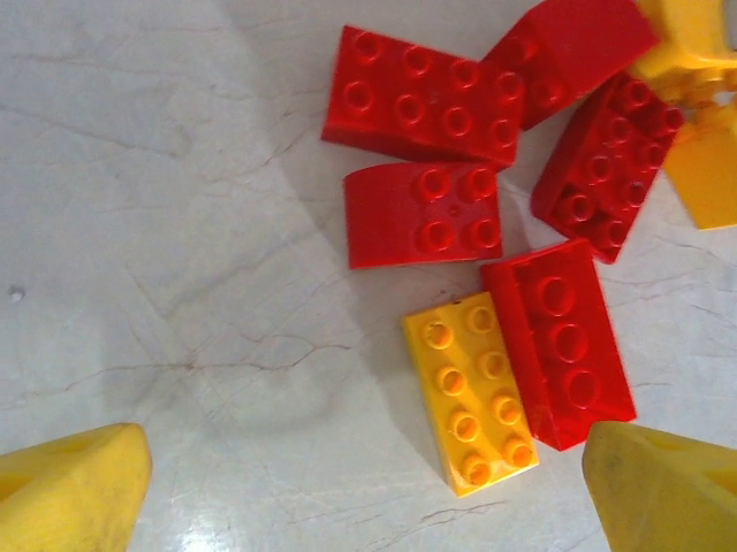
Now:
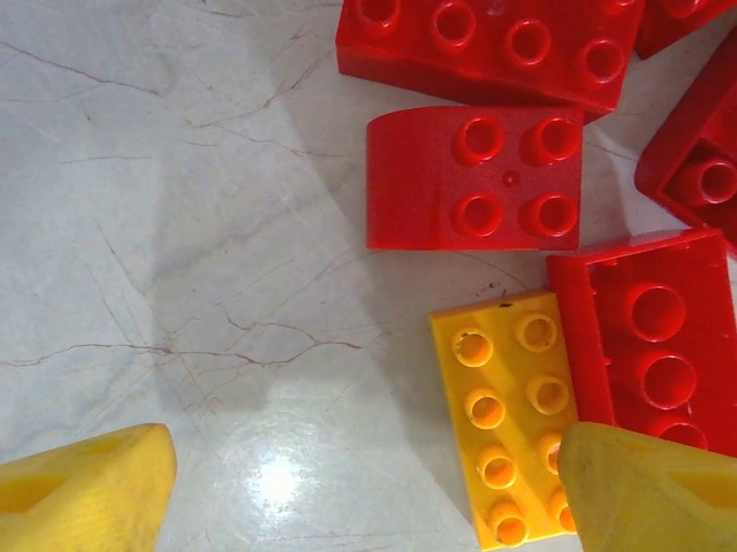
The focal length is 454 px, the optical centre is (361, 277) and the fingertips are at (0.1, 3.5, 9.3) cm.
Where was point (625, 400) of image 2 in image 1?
[545, 361]
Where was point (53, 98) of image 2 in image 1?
[85, 160]
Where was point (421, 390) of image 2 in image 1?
[398, 377]
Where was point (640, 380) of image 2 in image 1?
[553, 344]
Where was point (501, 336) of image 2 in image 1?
[456, 325]
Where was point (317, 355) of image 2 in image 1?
[316, 358]
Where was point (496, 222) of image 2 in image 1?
[447, 241]
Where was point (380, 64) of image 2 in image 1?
[360, 135]
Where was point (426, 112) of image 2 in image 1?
[393, 166]
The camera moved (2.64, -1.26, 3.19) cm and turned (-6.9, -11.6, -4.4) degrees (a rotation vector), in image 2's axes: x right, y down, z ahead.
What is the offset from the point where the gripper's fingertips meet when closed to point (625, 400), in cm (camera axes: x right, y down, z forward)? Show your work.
Same point in image 1: (545, 361)
Lens distortion: small
Without the rotation = (545, 361) rotated by (6.9, 11.6, 4.4) degrees = (653, 330)
Parallax in y = 330 - 400 = -70 px
Pixels from centre = 330 - 277 = 53 px
Depth = (focal length × move down - pixels from centre × move ahead) / parallax = (454 × (-1.26) - 53 × 3.19) / (-70) = (-572.04 - 169.07) / (-70) = -741.11 / (-70) = 10.6 cm
Right of the camera = (x - centre x) × depth / focal length = (625 - 361) × 10.6 / 454 = 6.2 cm
Down from the camera = (y - centre y) × depth / focal length = (400 - 277) × 10.6 / 454 = 2.9 cm
Offset = (right, down, depth) - fingertips = (6.2, 2.9, 10.6) - (0.1, 3.5, 9.3) = (6.1, -0.6, 1.3) cm
Between the fingers? no
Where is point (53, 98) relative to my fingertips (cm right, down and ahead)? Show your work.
Same point in image 1: (85, 160)
Lens distortion: small
Without the rotation = (85, 160) rotated by (6.9, 11.6, 4.4) degrees = (201, 97)
Parallax in x = 201 - 53 = 148 px
Pixels from centre = 201 - 361 = -160 px
Depth = (focal length × move right - pixels from centre × move ahead) / parallax = (454 × 2.64 - (-160) × 3.19) / 148 = (1198.56 - (-510.4)) / 148 = 1708.96 / 148 = 11.5 cm
Right of the camera ≈ -7.9 cm
Down from the camera ≈ -4.7 cm
Offset = (right, down, depth) - fingertips = (-7.9, -4.7, 11.5) - (0.1, 3.5, 9.3) = (-8.0, -8.2, 2.2) cm
Between the fingers? no
